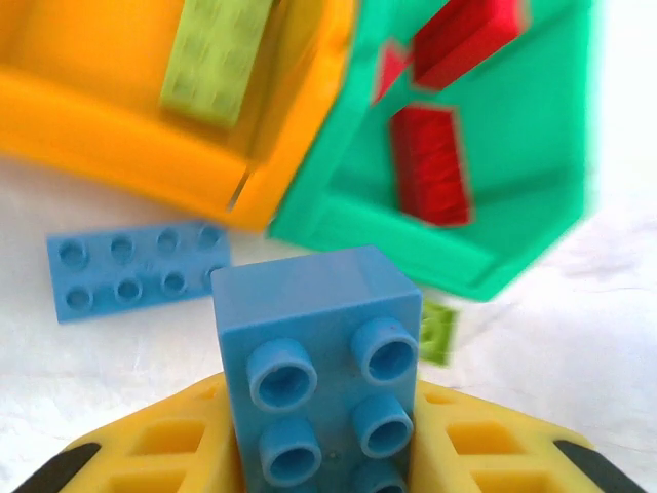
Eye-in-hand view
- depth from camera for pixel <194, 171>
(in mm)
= 143
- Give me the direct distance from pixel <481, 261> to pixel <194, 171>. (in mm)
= 133
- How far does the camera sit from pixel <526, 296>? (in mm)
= 258
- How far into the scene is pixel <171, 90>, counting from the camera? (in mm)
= 163
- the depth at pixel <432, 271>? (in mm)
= 186
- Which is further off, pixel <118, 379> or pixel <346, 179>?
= pixel <346, 179>
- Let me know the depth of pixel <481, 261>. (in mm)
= 189
